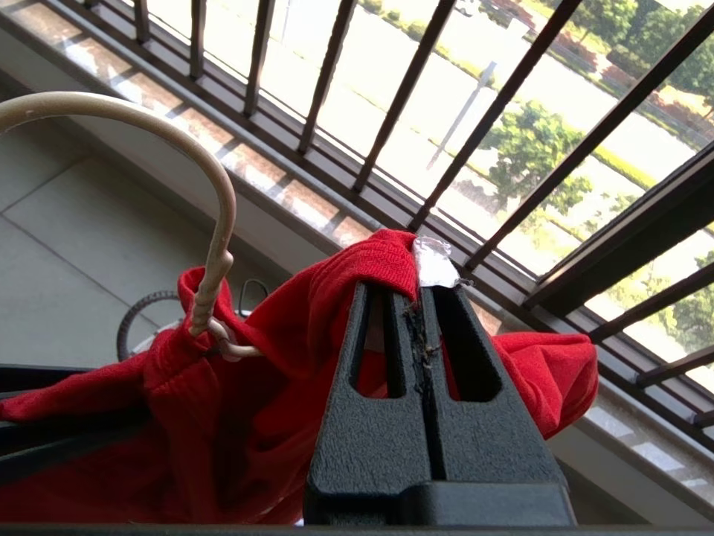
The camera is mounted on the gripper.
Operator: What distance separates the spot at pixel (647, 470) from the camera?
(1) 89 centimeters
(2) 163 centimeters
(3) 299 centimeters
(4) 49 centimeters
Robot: 1
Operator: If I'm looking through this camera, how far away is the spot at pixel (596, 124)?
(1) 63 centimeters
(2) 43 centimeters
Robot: 1
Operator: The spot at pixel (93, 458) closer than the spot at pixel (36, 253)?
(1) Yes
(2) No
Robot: 1
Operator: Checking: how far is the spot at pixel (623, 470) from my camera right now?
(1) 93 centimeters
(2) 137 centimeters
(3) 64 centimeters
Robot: 1
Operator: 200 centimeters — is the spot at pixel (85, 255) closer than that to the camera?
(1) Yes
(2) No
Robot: 1
